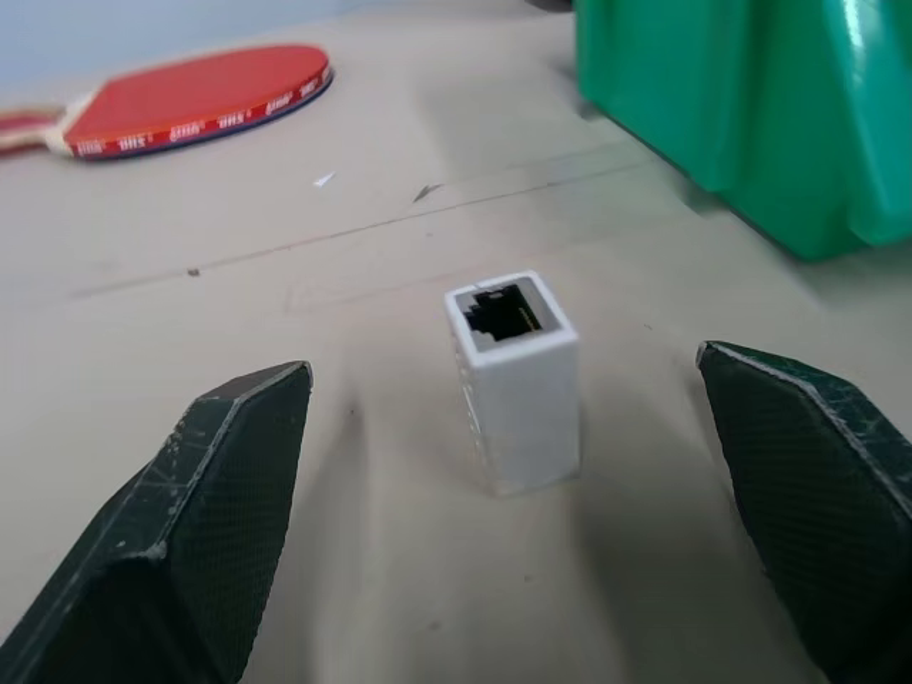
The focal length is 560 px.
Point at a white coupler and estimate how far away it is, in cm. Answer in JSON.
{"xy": [513, 382], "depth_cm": 8.6}
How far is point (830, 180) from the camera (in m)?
0.119
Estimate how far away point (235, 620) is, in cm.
6.9
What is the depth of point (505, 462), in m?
0.097
